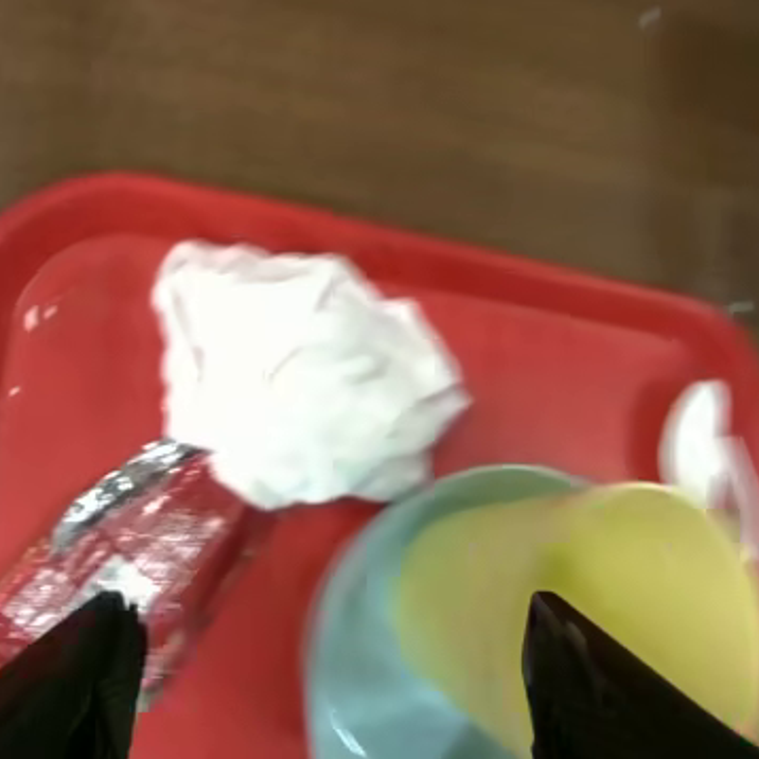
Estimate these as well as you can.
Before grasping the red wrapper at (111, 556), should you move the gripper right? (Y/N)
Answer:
N
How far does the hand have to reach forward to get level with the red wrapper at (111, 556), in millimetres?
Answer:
87
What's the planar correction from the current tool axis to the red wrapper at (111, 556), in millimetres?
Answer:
65 left / 62 down
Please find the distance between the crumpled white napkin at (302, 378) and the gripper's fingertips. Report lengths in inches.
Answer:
4.3
